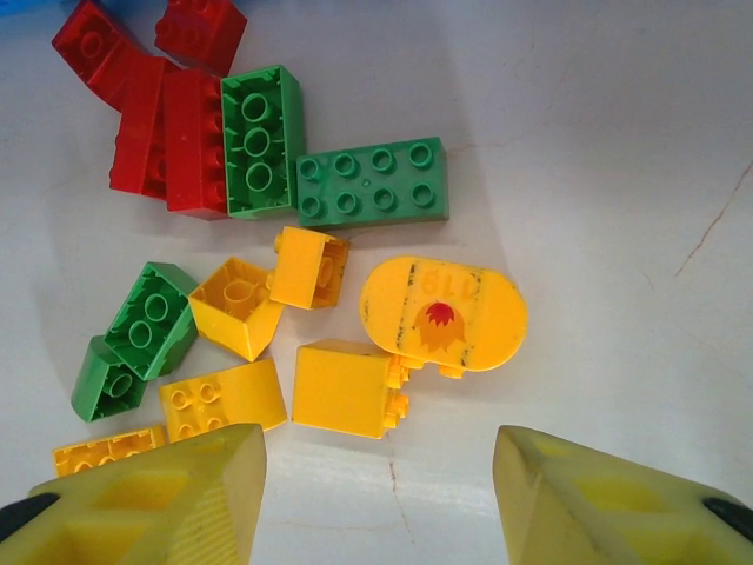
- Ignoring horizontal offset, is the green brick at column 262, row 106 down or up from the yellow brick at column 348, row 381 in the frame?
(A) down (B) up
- B
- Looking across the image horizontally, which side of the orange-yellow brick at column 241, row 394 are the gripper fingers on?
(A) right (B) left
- A
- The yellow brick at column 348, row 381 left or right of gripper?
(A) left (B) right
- A
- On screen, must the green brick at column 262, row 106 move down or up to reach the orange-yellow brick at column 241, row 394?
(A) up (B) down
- B
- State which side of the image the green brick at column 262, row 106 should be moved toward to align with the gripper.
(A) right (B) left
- A
